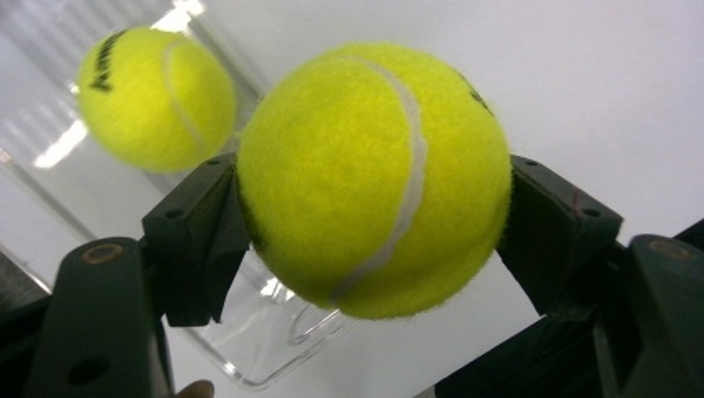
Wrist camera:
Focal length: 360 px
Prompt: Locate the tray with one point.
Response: (274, 349)

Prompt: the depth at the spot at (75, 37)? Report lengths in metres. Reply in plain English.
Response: That's 0.196 m.

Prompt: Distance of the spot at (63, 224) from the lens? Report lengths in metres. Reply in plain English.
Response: I'd estimate 0.223 m.

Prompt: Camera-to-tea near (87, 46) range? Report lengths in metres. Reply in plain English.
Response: The camera can't see the tea from here.

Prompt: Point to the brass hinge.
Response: The camera can't see the brass hinge from here.

